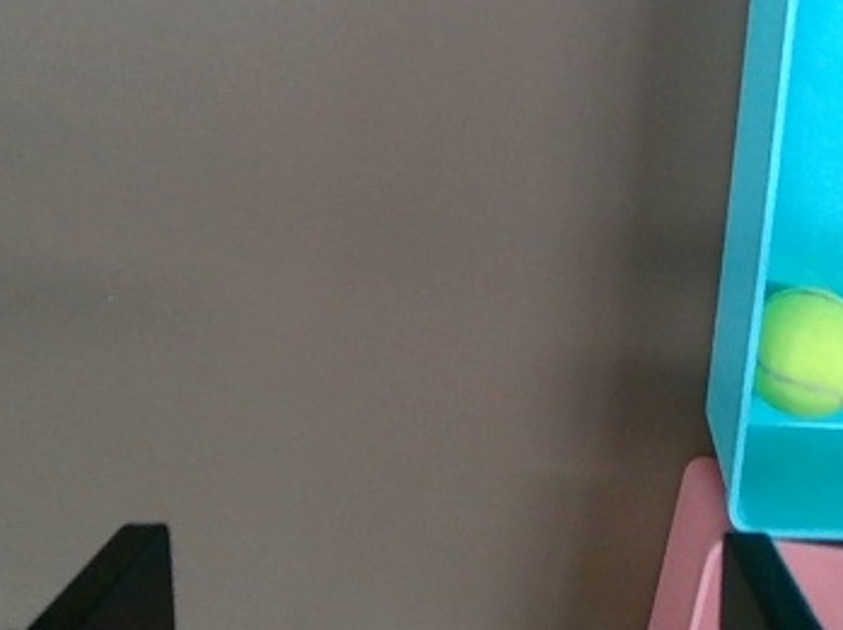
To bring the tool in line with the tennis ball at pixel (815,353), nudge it right.
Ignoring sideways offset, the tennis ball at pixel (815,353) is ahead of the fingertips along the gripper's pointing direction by 27.2 cm.
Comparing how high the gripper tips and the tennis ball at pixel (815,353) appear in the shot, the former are lower.
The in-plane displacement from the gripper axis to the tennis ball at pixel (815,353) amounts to 15.4 cm right and 3.9 cm down.
